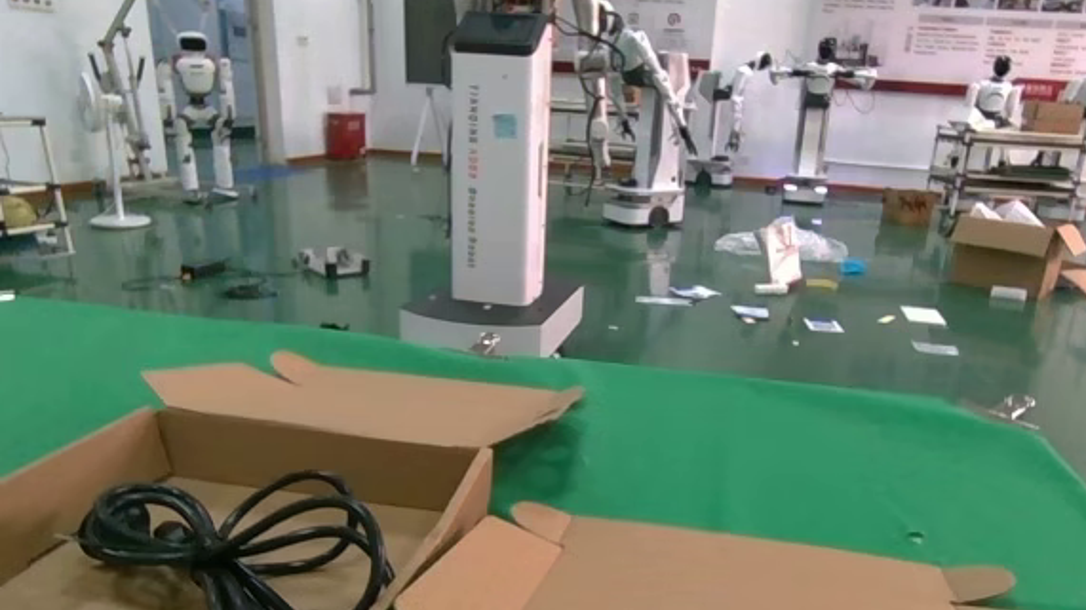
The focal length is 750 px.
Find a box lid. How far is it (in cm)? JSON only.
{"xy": [366, 403], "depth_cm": 63.1}
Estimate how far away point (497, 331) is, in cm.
244.7
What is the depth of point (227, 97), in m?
5.663
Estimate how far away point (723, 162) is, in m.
6.685
